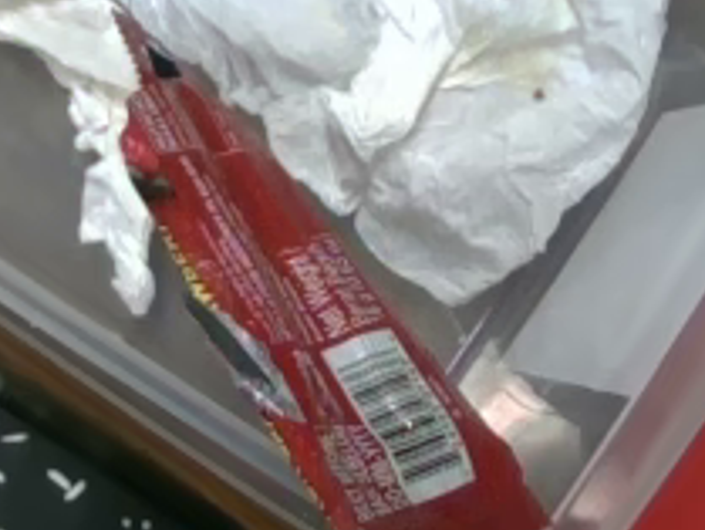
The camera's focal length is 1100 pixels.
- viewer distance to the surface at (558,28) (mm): 249
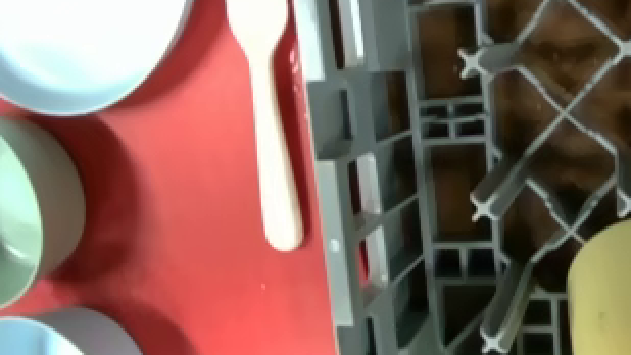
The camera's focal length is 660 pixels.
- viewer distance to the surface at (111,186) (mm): 422
